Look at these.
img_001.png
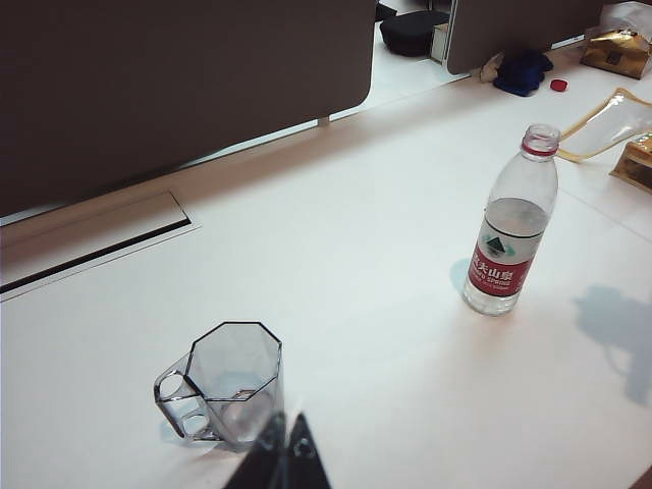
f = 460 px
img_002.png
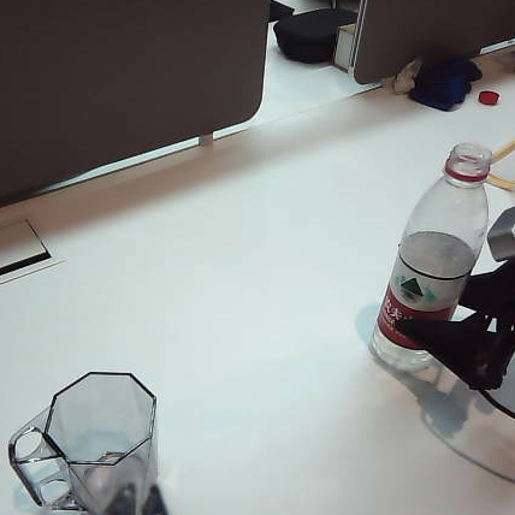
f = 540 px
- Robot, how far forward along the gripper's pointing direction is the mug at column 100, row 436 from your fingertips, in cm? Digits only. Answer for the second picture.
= 28.4
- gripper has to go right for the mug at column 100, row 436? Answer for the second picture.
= No.
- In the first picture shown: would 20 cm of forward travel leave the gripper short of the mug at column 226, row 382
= Yes.
